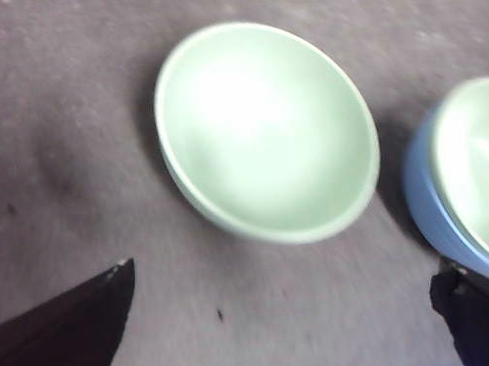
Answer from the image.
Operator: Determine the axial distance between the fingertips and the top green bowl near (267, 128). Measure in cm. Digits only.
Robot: 19.1
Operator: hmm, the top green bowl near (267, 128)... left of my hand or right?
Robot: left
